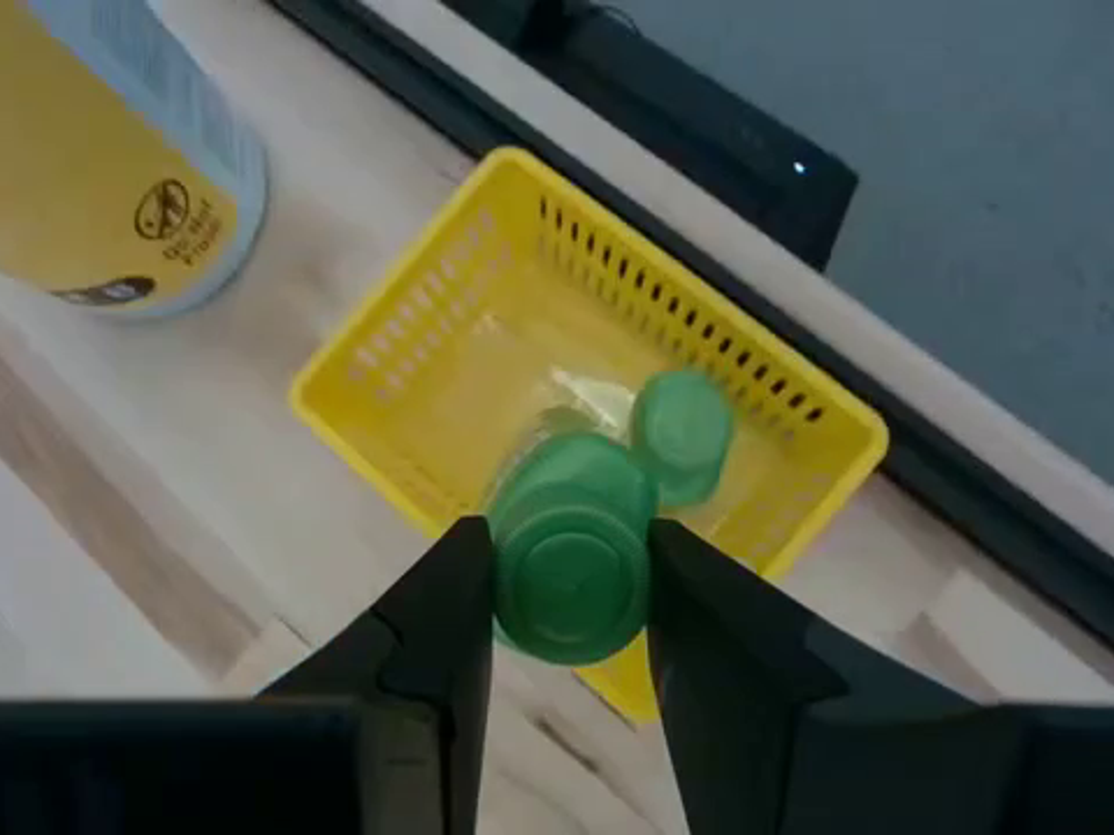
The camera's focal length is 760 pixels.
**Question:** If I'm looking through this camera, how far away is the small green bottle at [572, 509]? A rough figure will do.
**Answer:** 4 in

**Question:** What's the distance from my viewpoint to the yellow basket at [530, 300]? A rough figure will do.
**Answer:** 12 in

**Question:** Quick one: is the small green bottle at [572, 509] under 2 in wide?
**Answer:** yes

